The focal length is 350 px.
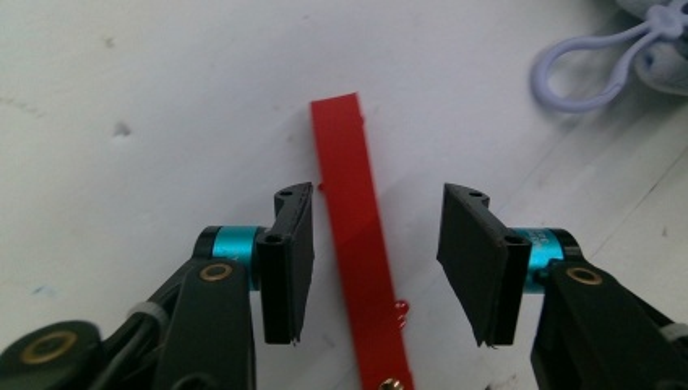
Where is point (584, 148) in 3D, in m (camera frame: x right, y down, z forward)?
(0.089, -0.017, 0.129)

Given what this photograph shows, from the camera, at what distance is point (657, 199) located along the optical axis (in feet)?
0.422

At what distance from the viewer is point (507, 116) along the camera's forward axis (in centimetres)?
12.9

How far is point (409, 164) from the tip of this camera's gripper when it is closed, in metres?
0.026

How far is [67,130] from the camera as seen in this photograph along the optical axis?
0.400 feet

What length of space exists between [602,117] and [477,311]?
0.331 ft

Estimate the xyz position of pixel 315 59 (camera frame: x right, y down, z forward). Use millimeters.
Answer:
(-10, -50, 129)

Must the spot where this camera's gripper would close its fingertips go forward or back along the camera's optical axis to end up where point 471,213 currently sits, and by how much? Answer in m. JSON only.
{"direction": "back", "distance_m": 0.031}

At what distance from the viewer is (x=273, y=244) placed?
72mm

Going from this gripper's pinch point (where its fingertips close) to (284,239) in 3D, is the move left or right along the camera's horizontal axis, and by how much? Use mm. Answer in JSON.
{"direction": "left", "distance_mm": 22}

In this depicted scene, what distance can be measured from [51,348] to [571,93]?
0.163 m

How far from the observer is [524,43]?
133 millimetres

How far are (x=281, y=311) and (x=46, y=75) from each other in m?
0.124

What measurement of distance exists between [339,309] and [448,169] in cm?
6.2

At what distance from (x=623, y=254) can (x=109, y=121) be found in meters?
0.189

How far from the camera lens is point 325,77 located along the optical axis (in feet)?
0.420

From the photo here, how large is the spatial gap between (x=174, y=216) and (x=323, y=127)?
0.060m

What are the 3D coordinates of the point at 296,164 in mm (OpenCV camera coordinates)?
(-17, -11, 124)

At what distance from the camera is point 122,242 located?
0.119 m

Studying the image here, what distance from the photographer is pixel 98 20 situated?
0.415 ft

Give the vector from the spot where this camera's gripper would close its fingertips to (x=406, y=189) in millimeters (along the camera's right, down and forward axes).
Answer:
(12, -10, 11)

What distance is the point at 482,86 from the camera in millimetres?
130
